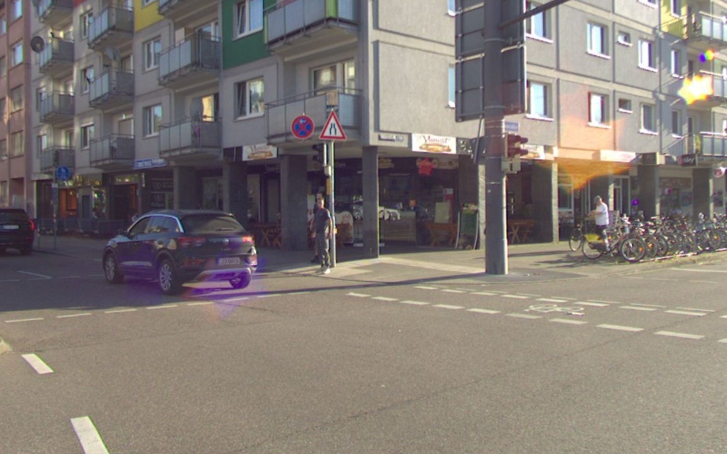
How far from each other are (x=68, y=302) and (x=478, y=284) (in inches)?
317

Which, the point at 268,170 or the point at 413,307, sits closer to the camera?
the point at 413,307

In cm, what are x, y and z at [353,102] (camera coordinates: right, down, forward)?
(-28, -336, 1808)

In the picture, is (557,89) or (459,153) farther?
(557,89)

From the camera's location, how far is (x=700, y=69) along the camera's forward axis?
3518cm

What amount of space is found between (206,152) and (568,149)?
1348 cm

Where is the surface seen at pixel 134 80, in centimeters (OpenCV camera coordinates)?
(-1028, -637, 2859)

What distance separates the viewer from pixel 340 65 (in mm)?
19612

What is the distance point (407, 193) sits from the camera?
30.0m

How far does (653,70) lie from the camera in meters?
30.4

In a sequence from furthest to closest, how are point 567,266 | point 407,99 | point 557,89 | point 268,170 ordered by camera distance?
point 268,170 → point 557,89 → point 407,99 → point 567,266

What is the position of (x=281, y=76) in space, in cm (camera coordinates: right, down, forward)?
(-266, -471, 2078)

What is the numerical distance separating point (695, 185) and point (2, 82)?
44.3 metres

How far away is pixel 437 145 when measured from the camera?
784 inches

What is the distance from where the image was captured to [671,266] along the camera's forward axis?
1769 cm

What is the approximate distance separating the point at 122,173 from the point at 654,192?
24.5 m

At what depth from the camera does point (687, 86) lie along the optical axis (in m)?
32.5

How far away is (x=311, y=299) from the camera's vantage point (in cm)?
1187

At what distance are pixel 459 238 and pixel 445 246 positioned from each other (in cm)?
193

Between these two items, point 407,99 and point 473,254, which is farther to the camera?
point 473,254

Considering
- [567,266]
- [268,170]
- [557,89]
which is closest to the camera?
[567,266]

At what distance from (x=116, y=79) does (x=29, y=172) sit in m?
15.6

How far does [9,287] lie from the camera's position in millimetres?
13838
